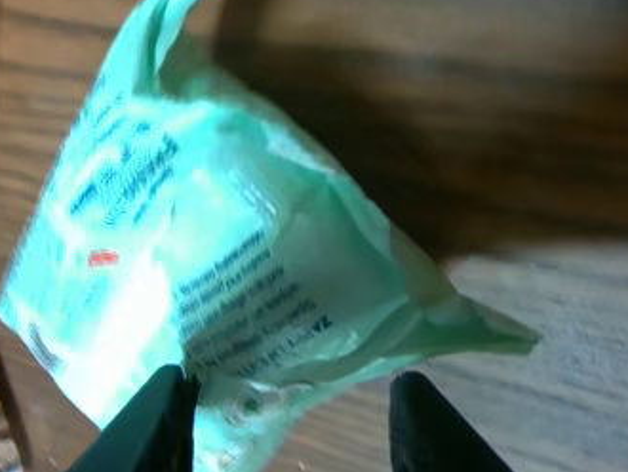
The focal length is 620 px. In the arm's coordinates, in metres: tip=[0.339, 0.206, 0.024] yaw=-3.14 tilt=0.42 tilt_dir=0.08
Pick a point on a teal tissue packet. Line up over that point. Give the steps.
Teal tissue packet: pixel (214, 259)
Where the gripper would land: (307, 400)
Offset right in the picture ≈ -0.013 m
Offset up in the picture ≈ 0.024 m
Picture right, in the arm's axes = (cos(yaw), sin(yaw)) = (cos(-3.14), sin(-3.14)) = (-1.000, -0.002)
Picture up, in the arm's axes = (-sin(yaw), cos(yaw)) = (0.002, -1.000)
Move = offset right · picture right + offset up · picture up = -0.013 · (-1.000, -0.002) + 0.024 · (0.002, -1.000) = (0.013, -0.024) m
New position = tip + move = (0.339, 0.206) + (0.013, -0.024) = (0.352, 0.182) m
Length of the move = √(0.013² + (-0.024)²) = 0.027 m
Lined up already (within 0.02 m)? 0.027 ≥ 0.02, so no
